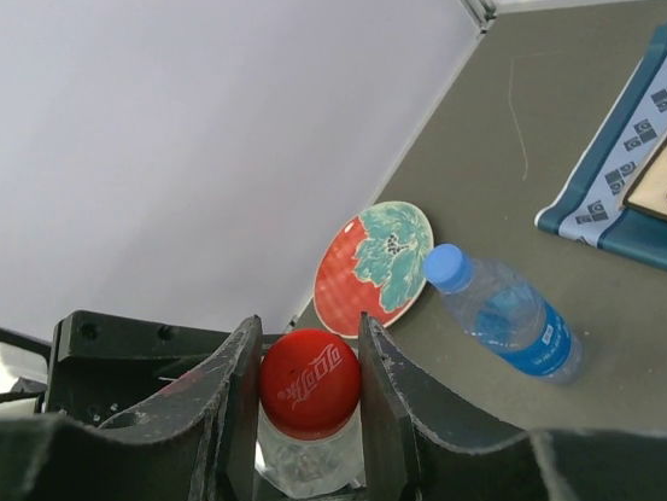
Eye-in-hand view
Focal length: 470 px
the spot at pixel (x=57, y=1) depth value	56 cm
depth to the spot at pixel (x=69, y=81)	59 cm
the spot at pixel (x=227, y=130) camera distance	70 cm
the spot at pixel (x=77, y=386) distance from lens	20 cm
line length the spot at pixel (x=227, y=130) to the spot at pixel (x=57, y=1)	25 cm
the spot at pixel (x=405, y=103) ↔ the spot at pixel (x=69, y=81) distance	53 cm
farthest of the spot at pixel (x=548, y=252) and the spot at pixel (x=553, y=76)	The spot at pixel (x=553, y=76)
